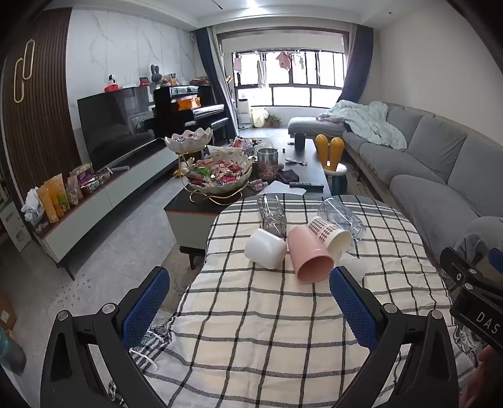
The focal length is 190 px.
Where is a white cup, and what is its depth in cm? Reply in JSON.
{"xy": [264, 248], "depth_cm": 35.1}
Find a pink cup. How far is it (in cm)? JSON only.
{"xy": [318, 266], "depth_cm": 34.2}
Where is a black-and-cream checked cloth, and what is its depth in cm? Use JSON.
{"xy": [250, 336], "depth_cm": 26.1}
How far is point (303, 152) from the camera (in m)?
1.28
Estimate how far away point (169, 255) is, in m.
1.08
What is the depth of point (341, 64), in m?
3.11
